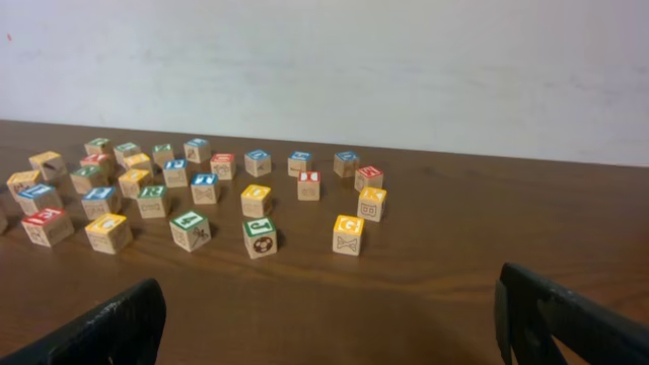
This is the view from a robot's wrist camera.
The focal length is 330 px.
[request] Give the along-axis distance from the fingertip plane to the yellow block at (x=348, y=226). [mm]
[reply] 233
[request] How far left or right should I steer the arm to line up with the yellow block at (x=348, y=226), in mm? Count right as positive.
[reply] 28
